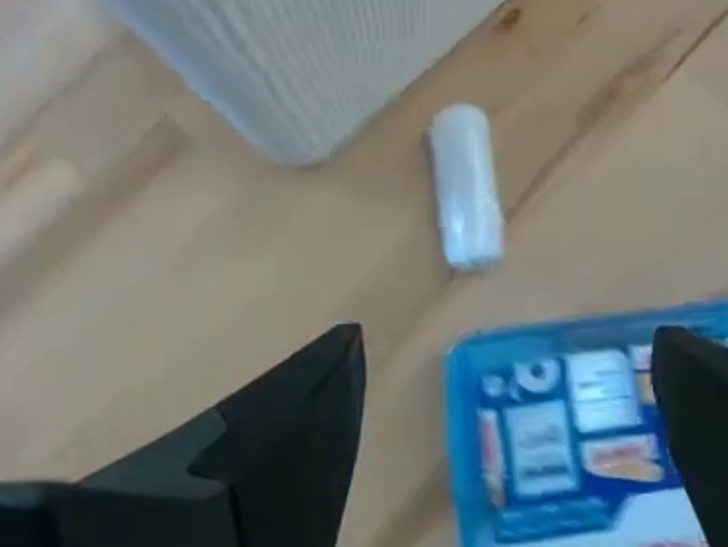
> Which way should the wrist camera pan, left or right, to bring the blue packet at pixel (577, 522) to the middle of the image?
Right
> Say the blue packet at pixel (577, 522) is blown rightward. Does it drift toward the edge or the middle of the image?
The edge
